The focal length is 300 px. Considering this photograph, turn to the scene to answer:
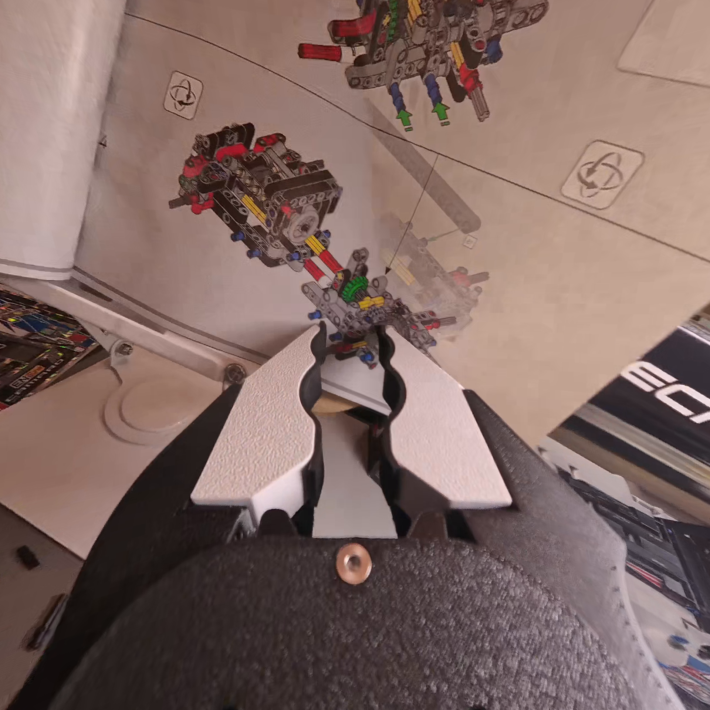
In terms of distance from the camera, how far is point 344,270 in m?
0.129

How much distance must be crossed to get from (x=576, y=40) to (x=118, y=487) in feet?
1.176

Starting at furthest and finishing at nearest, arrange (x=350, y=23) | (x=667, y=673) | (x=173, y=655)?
(x=667, y=673) > (x=350, y=23) > (x=173, y=655)

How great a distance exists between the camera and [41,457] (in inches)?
9.06

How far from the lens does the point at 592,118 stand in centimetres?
10.1

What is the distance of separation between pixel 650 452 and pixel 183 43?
30.5 cm

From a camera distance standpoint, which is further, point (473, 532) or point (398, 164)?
point (398, 164)

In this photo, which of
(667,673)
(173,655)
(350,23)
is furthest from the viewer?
(667,673)

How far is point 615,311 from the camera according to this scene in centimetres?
10.9

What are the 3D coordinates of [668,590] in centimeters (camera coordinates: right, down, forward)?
(19.4, 14.6, 18.5)

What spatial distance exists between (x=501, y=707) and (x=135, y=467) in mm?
295

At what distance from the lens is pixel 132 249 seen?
5.43 inches

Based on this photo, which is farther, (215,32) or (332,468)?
(332,468)

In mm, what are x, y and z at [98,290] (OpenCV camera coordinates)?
(-126, -32, 146)

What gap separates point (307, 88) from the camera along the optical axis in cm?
11.8

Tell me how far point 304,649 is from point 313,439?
0.132 ft

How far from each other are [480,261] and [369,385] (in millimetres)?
73

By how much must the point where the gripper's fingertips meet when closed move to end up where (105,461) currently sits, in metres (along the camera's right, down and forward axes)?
(-0.204, 0.101, 0.091)

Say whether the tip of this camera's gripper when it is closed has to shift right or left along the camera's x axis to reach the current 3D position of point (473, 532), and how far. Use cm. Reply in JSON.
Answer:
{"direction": "right", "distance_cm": 2.3}

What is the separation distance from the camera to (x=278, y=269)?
5.11 inches

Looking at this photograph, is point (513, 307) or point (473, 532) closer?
point (473, 532)

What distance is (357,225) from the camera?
0.124 m

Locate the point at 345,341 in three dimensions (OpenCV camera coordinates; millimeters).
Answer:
(-5, -6, 138)

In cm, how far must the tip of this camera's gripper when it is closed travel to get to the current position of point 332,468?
21.2

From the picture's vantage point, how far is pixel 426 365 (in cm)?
10.4

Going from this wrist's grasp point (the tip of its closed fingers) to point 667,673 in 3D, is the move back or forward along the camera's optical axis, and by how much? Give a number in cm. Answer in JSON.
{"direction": "forward", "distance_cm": 4.9}
